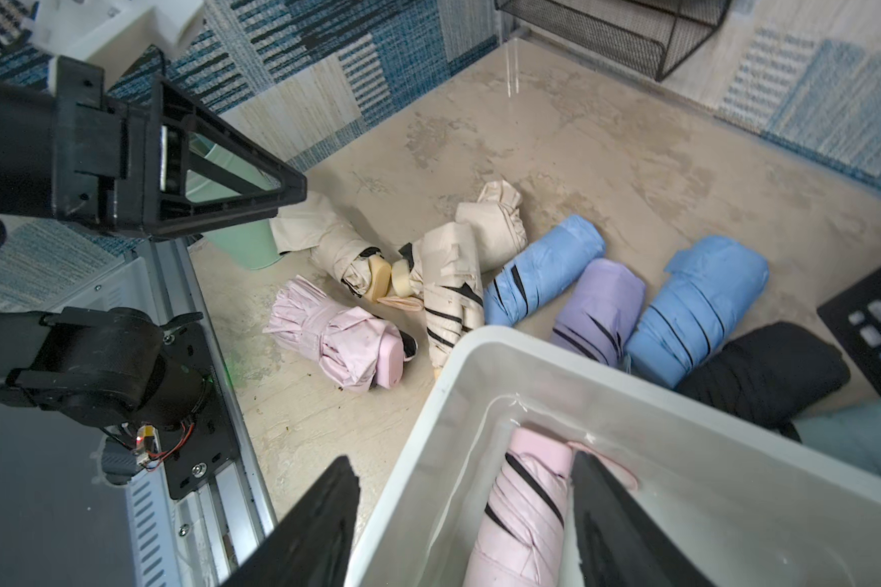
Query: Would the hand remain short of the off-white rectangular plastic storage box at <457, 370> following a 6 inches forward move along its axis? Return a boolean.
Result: False
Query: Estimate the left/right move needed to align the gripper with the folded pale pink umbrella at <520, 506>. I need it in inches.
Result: 1.7 right
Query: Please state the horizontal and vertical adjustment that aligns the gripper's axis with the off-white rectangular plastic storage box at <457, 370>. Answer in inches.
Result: 0.2 left / 2.2 down
